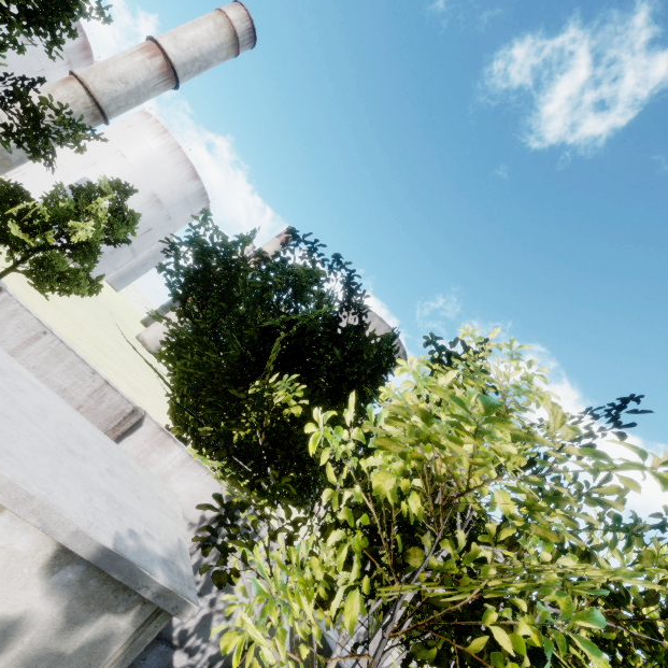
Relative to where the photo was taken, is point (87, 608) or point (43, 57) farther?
point (43, 57)

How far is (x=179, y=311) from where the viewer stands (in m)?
8.48

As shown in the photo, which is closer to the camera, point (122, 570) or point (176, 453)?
point (122, 570)

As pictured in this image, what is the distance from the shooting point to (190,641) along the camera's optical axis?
23.5 ft

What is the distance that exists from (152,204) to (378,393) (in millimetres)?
87251

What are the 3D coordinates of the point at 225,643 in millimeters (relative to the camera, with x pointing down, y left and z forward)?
(3548, 1244, 3896)

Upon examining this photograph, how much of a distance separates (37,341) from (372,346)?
24.7ft

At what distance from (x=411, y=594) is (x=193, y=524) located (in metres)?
4.81

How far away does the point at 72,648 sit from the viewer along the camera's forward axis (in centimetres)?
293

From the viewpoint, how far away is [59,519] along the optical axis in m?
2.75

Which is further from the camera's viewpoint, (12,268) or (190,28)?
(190,28)

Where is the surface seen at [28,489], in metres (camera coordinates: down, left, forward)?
(1.21, 2.37, 2.64)

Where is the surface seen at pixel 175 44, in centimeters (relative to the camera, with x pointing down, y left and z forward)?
(-3749, 2053, 4483)

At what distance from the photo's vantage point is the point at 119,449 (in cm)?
479

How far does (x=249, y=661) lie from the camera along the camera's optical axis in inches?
98.0

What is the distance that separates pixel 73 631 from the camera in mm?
2924

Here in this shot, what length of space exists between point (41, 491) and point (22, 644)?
127 cm

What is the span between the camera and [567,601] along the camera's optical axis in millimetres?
1978

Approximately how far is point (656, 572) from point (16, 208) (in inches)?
643

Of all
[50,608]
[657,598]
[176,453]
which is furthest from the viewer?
[176,453]

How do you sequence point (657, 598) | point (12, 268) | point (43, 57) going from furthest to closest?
point (43, 57) > point (12, 268) > point (657, 598)

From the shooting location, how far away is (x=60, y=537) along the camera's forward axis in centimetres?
276

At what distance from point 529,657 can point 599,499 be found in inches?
111
